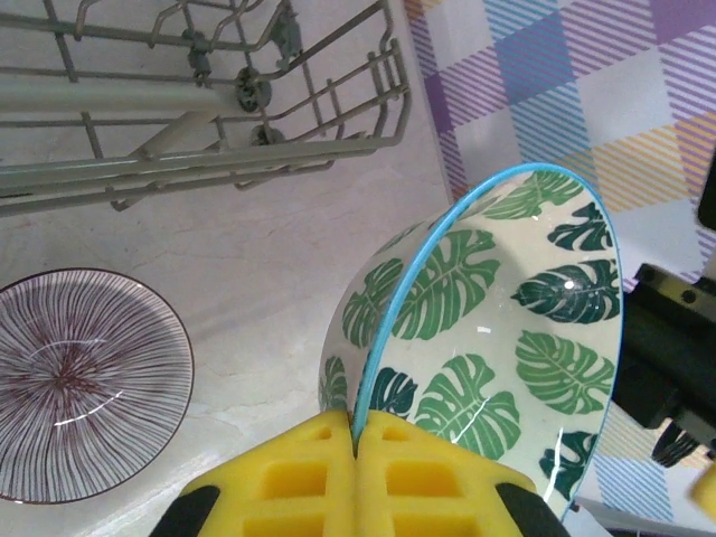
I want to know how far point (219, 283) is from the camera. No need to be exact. 34 centimetres.
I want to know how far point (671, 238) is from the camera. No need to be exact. 52 centimetres.
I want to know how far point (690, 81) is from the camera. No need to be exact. 48 centimetres.
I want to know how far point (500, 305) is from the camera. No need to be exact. 17 centimetres.
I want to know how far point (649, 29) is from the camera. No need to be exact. 49 centimetres.
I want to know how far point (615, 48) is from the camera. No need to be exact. 51 centimetres.
